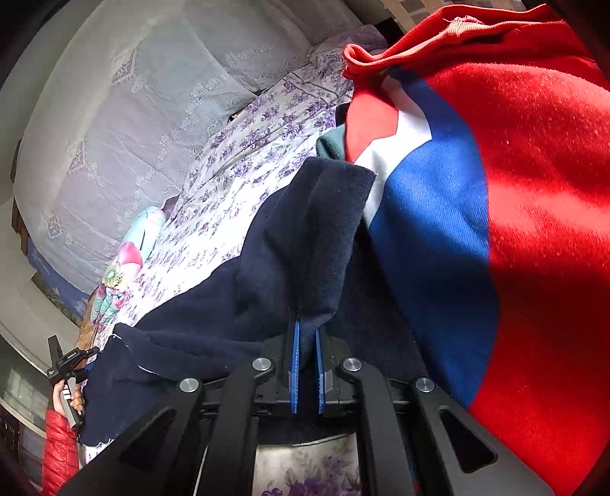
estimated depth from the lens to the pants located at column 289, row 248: 0.116m
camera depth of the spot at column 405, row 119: 0.114m
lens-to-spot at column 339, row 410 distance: 0.060m
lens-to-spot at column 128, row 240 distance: 0.657m
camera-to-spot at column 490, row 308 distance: 0.051m
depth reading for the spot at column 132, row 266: 0.610m
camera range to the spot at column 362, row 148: 0.108m
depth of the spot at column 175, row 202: 0.822m
